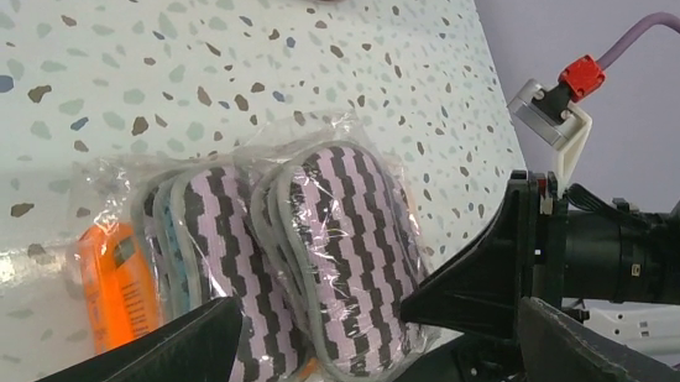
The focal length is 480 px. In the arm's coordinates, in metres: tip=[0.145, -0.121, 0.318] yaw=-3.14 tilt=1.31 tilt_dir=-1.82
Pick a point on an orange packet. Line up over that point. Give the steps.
Orange packet: pixel (118, 288)
Going straight down, the gripper lands at: (109, 365)
Error right in the image ~ -0.014 m
Error up in the image ~ 0.049 m
Image right, in the arm's axes = (cos(yaw), sin(yaw)) = (cos(-3.14), sin(-3.14)) = (-1.000, -0.002)
Image up, in the arm's axes = (-sin(yaw), cos(yaw)) = (0.002, -1.000)
Move = error right * image right + error up * image up = -0.014 * (-1.000, -0.002) + 0.049 * (0.002, -1.000) = (0.014, -0.049) m
Target = tip + move = (0.145, -0.121) + (0.014, -0.049) = (0.159, -0.170) m
Distance to move = sqrt(0.014**2 + (-0.049)**2) = 0.051 m
Already lined up (within 0.02 m)? 0.051 >= 0.02, so no
